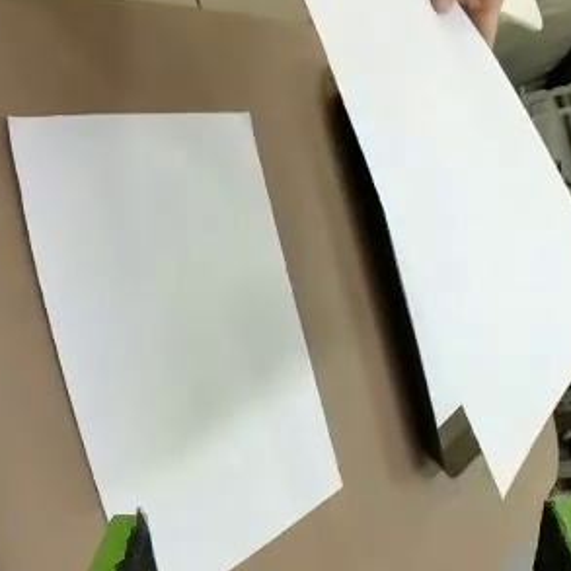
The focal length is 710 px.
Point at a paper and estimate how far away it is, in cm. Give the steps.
Pixel: (149, 219)
Endpoints: (122, 116), (236, 563)
Span in the image = √((236 - 122)² + (563 - 116)²) = 461 px
Physical span ≈ 29.5 cm
Depth = focal length · physical span / span in the image = 710 · 29.5 / 461 = 45.4 cm
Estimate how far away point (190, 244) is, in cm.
45.1
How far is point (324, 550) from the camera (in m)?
0.511
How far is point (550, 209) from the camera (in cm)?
41.4
